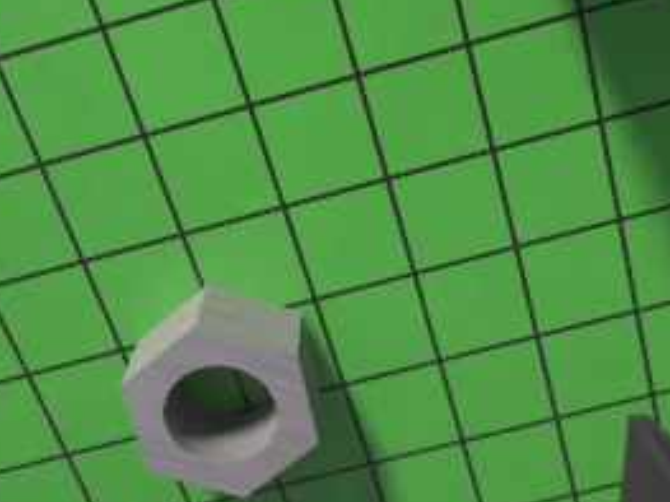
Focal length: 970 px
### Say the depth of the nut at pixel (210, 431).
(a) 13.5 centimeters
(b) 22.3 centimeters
b

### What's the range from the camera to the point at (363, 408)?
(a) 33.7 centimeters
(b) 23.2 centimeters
b

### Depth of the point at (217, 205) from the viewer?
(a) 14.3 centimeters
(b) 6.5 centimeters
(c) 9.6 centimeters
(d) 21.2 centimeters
d

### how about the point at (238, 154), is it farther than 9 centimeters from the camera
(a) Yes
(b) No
a

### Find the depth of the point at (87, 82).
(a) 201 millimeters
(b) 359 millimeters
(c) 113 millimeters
a

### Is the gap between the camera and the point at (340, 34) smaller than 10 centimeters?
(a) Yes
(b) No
b

